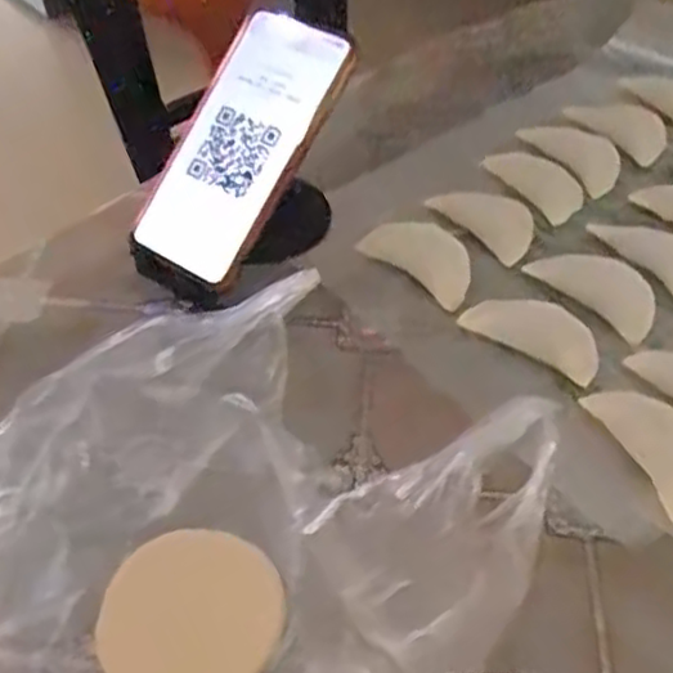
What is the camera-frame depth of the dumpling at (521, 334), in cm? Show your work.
Edge pixels: (465, 310), (596, 376)
True size across the line of sight: about 8.0 cm
Apparent size = sqrt((596 - 465)^2 + (376 - 310)^2) = 147 px
Focal length: about 820 px
Depth = focal length * true size / apparent size = 820 * 8.0 / 147 = 44.6 cm
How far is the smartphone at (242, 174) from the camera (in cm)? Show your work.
Edge pixels: (310, 24), (166, 288)
True size across the line of sight: about 17.5 cm
Apparent size = sqrt((310 - 166)^2 + (288 - 24)^2) = 301 px
Depth = focal length * true size / apparent size = 820 * 17.5 / 301 = 47.7 cm
